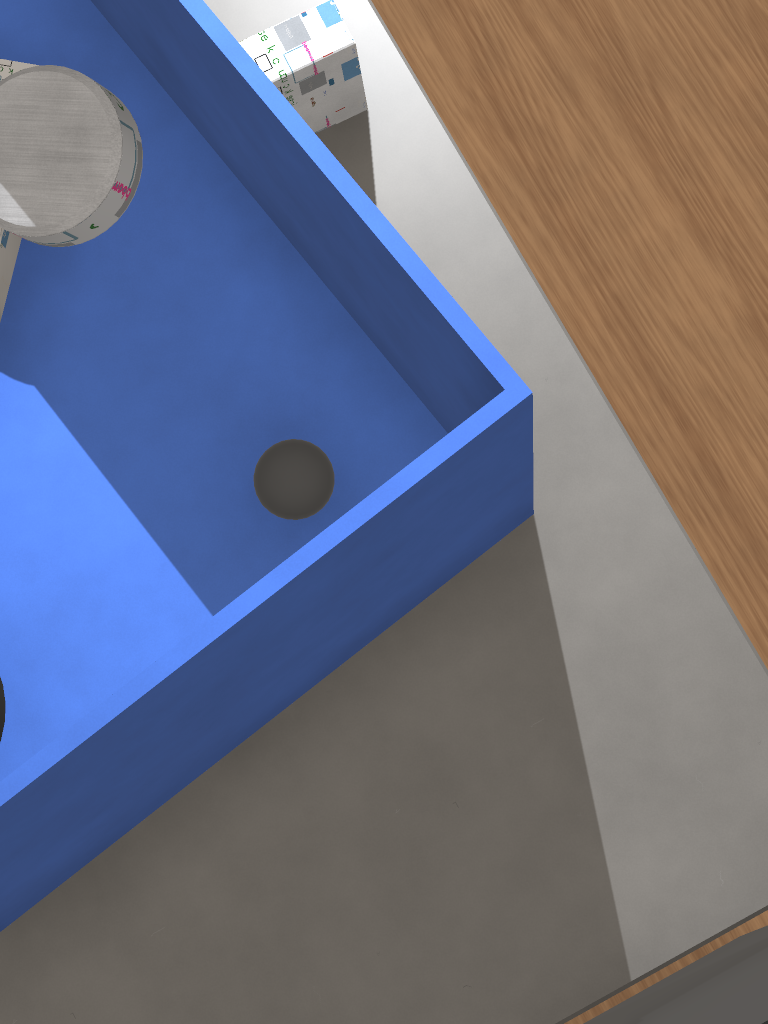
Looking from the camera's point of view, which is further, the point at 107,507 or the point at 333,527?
the point at 107,507

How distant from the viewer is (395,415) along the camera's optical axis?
3.652 ft

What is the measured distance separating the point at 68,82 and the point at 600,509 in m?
0.33

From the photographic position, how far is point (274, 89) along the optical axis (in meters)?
0.92

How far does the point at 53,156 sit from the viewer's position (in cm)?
107.4

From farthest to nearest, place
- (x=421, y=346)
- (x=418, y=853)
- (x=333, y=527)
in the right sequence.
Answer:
1. (x=418, y=853)
2. (x=421, y=346)
3. (x=333, y=527)

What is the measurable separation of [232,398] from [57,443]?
92 millimetres

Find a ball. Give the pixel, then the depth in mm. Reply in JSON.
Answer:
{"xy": [294, 479], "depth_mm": 1069}

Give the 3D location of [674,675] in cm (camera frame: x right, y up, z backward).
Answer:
(14.1, -8.0, -107.8)

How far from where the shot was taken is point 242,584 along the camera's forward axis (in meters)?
1.10

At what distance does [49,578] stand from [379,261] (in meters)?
0.27

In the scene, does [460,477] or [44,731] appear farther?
[44,731]

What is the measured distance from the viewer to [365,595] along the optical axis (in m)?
0.99

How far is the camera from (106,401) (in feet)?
3.69

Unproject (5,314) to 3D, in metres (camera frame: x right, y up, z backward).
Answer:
(-0.195, 0.102, -1.139)

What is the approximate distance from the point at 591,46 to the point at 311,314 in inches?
43.05

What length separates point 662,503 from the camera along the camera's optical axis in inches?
43.18

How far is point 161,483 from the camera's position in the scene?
1.11 metres
